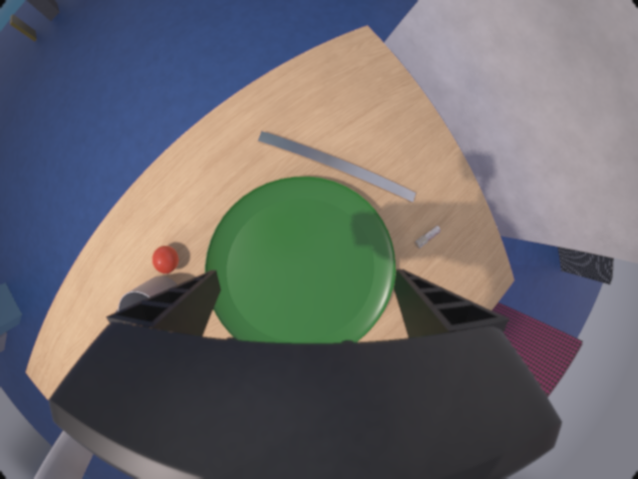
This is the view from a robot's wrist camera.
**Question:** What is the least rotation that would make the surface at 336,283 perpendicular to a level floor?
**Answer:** 90 deg

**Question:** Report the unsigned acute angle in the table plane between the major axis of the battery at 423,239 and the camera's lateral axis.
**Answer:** 32 deg

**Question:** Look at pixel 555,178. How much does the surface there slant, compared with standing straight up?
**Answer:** 0 deg

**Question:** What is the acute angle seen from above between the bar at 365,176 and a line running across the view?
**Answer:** 19 deg

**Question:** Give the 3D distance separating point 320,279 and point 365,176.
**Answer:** 0.163 m

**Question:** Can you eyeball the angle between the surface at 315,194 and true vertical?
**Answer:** 69 deg

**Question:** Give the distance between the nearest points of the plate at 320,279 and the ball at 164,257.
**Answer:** 0.041 m

